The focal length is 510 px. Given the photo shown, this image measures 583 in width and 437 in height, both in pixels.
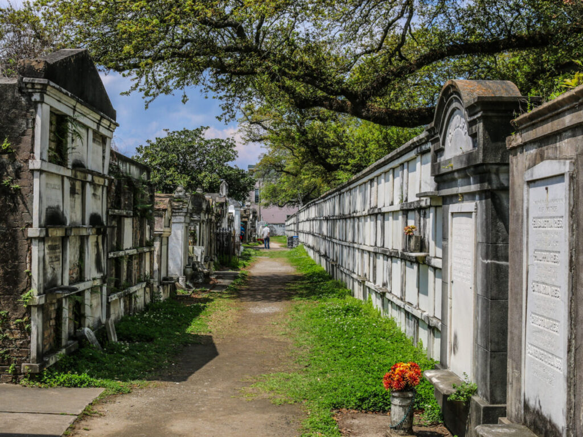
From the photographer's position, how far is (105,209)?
25.0ft

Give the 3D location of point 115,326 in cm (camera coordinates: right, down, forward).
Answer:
(-282, 172, 820)

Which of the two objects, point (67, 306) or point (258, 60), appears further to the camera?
point (258, 60)

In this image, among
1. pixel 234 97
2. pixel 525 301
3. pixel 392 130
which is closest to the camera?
pixel 525 301

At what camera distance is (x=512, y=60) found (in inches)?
500

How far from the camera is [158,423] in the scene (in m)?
4.89

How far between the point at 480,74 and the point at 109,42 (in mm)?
8957

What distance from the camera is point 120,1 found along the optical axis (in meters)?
11.5

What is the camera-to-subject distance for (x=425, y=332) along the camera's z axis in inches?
262

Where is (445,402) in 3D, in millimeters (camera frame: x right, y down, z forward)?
(1459, 1745, 4863)

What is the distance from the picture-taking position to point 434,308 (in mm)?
6238

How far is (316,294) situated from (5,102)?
9.08 meters

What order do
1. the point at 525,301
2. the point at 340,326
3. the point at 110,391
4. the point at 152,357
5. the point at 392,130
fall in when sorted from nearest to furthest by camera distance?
the point at 525,301
the point at 110,391
the point at 152,357
the point at 340,326
the point at 392,130

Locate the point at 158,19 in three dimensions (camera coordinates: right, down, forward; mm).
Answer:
(-2857, -4276, 11031)

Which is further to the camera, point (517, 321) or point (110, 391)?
point (110, 391)

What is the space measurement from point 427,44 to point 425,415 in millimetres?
9076

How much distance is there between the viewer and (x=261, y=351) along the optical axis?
25.9 feet

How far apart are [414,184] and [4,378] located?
5.60 m

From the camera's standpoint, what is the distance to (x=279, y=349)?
26.1 ft

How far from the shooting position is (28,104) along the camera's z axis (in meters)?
5.67

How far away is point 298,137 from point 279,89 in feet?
24.7

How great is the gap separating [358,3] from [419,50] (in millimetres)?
3081

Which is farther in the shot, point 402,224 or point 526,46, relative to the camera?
point 526,46
